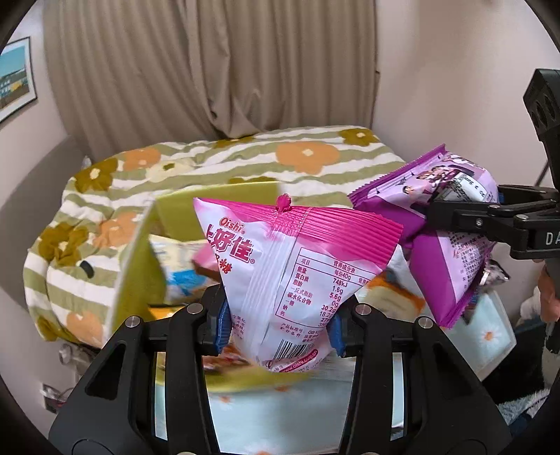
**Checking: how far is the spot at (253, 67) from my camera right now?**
102.3 cm

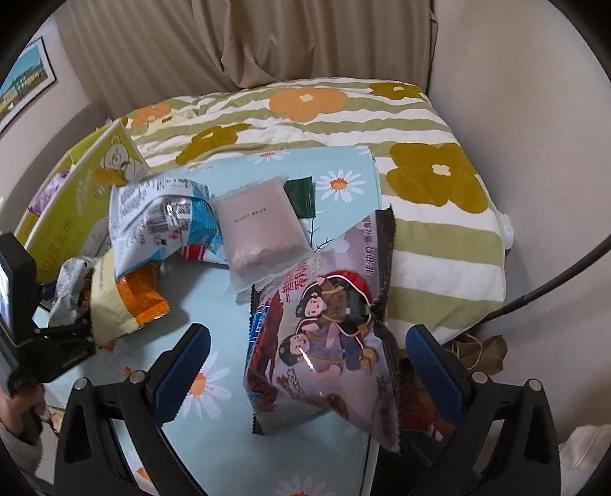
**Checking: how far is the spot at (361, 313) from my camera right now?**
9.2 cm

